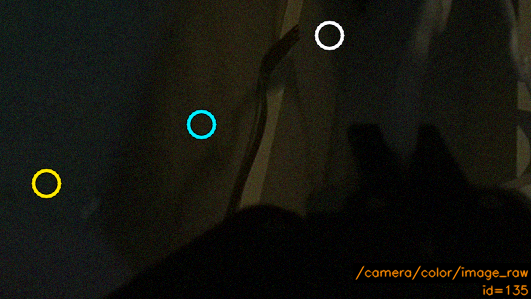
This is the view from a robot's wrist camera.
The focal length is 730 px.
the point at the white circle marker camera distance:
79.4 centimetres
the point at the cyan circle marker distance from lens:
38.3 centimetres
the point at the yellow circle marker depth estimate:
27.7 centimetres
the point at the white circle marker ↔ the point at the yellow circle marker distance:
55.6 centimetres
